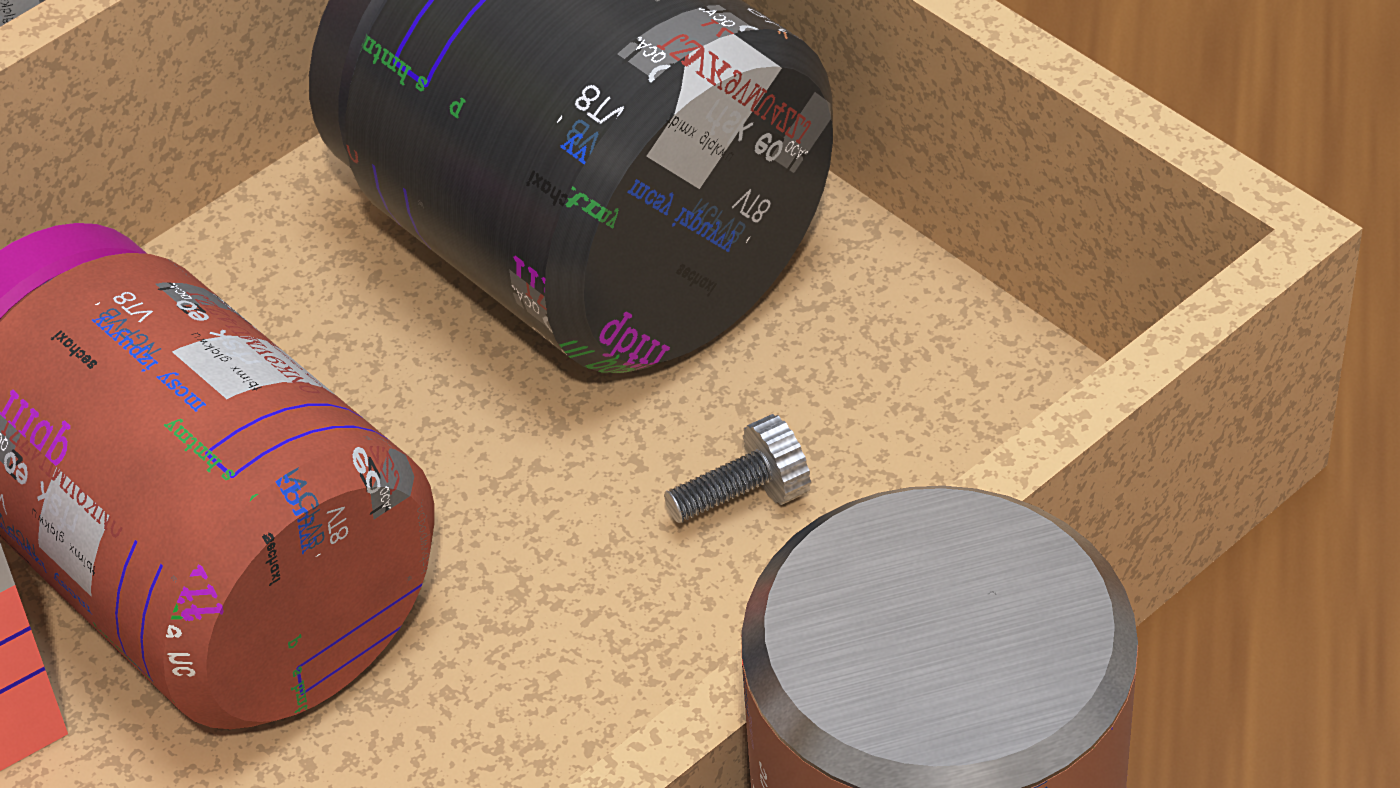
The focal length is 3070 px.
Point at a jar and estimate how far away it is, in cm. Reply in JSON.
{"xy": [196, 483], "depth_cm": 60.7}
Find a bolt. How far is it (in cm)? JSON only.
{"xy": [758, 467], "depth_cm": 67.5}
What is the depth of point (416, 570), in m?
0.64
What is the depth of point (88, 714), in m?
0.66
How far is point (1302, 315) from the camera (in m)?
0.63
